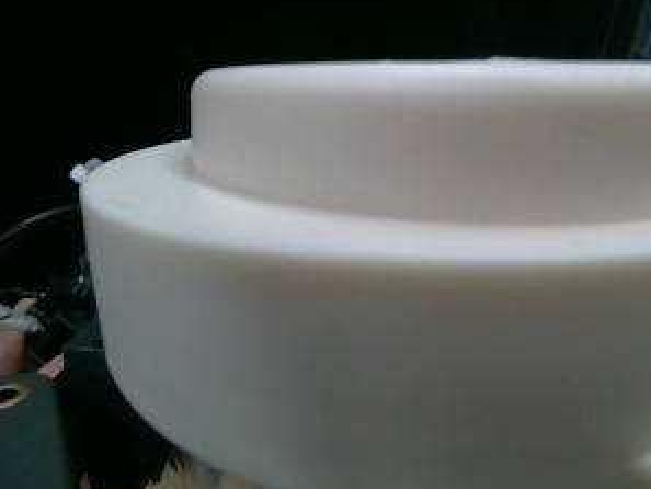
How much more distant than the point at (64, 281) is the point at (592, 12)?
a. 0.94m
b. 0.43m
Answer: a
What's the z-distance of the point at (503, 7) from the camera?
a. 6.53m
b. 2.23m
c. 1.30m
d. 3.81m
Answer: c
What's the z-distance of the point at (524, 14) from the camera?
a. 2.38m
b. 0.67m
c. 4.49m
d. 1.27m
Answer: d
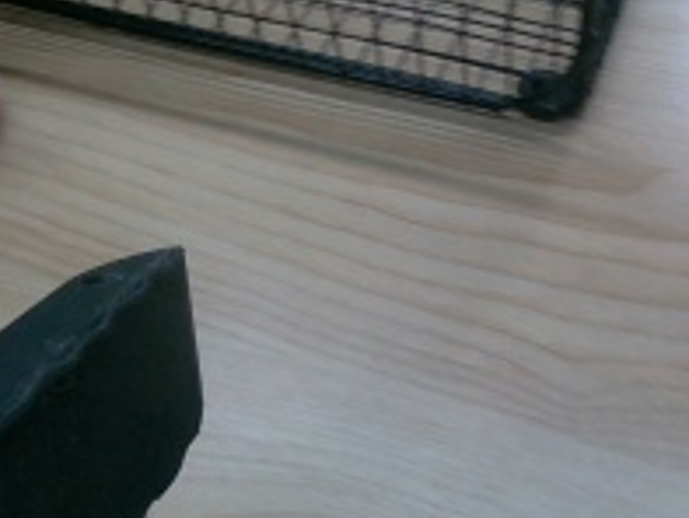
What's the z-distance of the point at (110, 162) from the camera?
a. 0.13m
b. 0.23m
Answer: b
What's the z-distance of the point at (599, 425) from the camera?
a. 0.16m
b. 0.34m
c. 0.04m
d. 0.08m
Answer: a
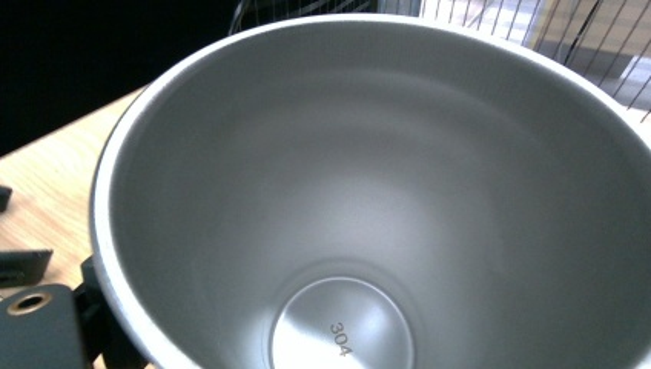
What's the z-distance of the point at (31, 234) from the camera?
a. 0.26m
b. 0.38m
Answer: a
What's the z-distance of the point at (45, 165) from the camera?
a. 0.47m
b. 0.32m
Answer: b
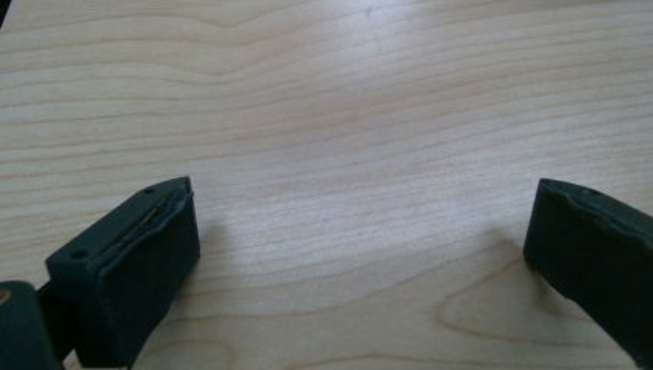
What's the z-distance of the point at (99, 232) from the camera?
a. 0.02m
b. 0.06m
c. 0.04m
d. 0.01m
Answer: b
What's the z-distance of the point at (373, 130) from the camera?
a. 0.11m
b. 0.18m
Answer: a
